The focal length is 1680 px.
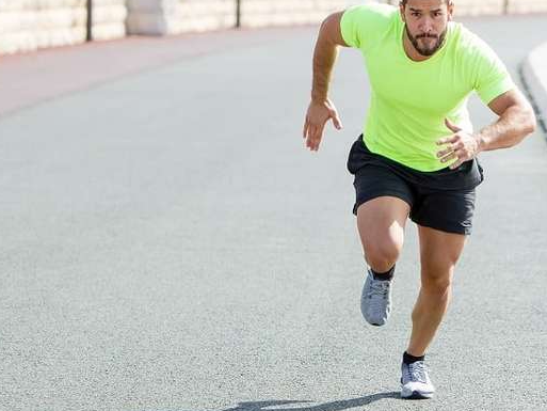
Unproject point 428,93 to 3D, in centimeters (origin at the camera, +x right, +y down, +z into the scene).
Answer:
(59, -43, 644)

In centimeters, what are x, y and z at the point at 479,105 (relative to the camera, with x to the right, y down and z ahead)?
(247, -120, 2010)

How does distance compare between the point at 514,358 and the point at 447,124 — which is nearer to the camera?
the point at 447,124

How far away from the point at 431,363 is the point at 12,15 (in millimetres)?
19710

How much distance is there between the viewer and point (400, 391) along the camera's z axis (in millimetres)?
6733

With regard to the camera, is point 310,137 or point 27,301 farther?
point 27,301

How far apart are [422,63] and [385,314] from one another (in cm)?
103

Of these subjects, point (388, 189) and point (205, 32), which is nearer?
point (388, 189)

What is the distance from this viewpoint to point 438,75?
6.39 meters

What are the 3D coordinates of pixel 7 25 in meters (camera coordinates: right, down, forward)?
(-4.08, -2.77, 25.85)

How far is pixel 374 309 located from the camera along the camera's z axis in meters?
6.69

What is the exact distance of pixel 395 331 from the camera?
7.95 metres

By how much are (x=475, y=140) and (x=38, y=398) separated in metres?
1.96

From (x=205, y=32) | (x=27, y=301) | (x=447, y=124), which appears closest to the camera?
(x=447, y=124)

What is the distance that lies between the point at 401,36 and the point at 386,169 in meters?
0.57

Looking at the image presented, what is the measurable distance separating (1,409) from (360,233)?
5.09ft

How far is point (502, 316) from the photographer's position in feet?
27.2

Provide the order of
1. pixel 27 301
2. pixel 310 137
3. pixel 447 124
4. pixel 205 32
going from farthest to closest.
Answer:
pixel 205 32
pixel 27 301
pixel 310 137
pixel 447 124

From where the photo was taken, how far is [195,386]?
22.0ft

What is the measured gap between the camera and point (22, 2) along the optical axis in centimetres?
2648

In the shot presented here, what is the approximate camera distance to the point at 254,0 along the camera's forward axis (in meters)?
37.4

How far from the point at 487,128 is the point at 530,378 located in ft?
4.64

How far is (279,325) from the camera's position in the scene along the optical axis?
798 centimetres
